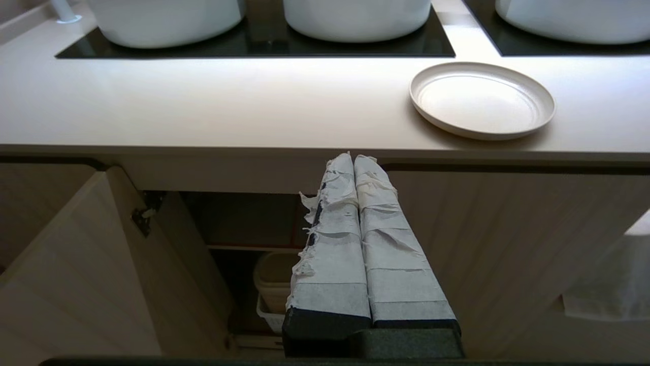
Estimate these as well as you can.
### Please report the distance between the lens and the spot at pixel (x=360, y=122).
~483 mm

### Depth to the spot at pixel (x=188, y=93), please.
~558 mm

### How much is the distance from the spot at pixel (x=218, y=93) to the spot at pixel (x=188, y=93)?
~52 mm

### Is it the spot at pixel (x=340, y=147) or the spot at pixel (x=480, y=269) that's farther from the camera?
the spot at pixel (x=480, y=269)

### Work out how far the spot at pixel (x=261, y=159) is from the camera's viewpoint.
~464 mm

